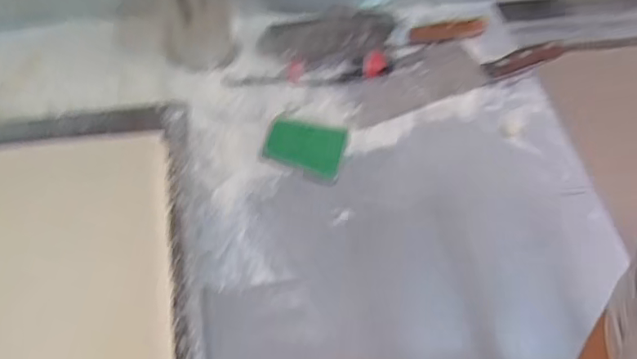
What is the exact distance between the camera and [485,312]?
615mm

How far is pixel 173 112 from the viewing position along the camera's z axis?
677 mm

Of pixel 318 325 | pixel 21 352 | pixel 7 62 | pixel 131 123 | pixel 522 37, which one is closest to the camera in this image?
pixel 21 352

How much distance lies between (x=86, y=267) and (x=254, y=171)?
0.715 feet

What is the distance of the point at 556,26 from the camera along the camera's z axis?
7.565ft

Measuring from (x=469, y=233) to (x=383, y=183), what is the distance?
113mm

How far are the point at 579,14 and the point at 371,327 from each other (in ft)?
6.963

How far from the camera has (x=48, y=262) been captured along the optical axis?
1.808 ft

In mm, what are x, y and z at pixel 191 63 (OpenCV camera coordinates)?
(-170, -155, 773)

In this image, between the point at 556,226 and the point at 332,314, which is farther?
the point at 556,226

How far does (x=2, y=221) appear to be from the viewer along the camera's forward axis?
558mm

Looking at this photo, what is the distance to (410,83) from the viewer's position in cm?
80.1

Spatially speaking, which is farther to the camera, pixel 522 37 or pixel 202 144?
pixel 522 37

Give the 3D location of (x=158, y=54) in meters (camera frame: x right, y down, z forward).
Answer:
(-0.209, -0.164, 0.757)

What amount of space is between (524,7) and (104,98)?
1863mm

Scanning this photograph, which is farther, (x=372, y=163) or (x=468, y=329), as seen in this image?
(x=372, y=163)

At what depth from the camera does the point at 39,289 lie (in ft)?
1.787

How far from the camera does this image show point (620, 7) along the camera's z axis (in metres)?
2.370

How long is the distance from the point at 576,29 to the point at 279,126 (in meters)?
2.046

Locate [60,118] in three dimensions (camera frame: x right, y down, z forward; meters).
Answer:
(-0.304, -0.071, 0.683)

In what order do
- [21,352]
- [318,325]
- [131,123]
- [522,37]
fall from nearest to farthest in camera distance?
1. [21,352]
2. [318,325]
3. [131,123]
4. [522,37]

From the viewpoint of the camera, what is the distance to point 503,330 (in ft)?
1.975

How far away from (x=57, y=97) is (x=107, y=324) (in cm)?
31.5
